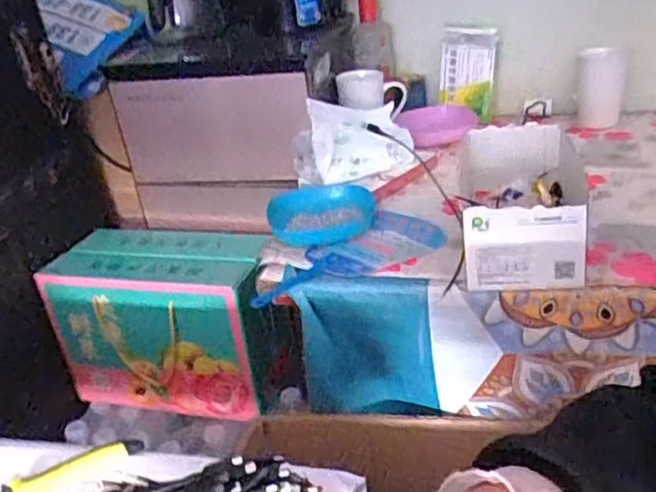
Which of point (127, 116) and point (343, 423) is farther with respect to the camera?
point (127, 116)

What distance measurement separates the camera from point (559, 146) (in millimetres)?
864

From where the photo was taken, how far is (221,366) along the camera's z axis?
979mm

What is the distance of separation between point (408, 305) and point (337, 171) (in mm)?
268

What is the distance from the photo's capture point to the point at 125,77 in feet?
3.24

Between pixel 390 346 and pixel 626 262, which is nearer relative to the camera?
pixel 626 262

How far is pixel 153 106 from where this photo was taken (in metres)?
1.01

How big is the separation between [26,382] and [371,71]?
2.368ft

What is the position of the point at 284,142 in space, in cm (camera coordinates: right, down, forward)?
(-6.7, -15.8, 102.4)

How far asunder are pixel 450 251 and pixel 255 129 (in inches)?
15.32

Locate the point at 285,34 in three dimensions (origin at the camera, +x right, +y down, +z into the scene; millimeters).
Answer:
(-66, -331, 1048)

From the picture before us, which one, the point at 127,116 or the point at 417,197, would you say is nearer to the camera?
the point at 417,197

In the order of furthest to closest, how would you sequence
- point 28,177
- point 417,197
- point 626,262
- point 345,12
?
point 345,12, point 28,177, point 417,197, point 626,262

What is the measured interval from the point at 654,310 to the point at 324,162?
46.3 cm

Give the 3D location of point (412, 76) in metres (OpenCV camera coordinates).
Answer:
(0.147, -0.295, 1.151)

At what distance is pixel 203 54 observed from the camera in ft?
3.59

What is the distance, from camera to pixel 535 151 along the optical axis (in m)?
0.87

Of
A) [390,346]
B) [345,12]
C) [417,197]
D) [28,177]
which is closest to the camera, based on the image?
[390,346]

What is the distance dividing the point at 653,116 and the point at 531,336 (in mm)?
624

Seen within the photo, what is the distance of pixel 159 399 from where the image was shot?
3.423ft

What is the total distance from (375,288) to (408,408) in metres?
0.20

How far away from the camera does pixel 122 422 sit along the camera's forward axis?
1.07m

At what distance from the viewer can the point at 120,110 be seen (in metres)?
1.02
